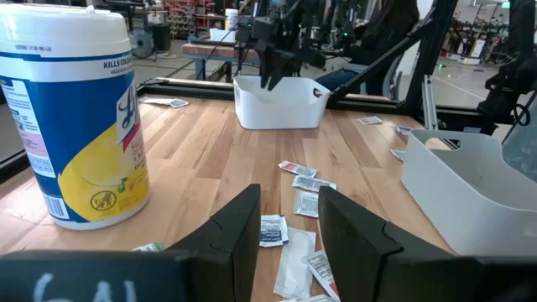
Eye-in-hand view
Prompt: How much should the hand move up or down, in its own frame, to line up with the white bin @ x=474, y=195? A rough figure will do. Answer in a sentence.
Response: Go 77 millimetres down.

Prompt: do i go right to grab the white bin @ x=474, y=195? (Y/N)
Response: Y

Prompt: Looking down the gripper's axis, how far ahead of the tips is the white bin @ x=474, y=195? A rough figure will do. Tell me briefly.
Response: Close to 144 millimetres.

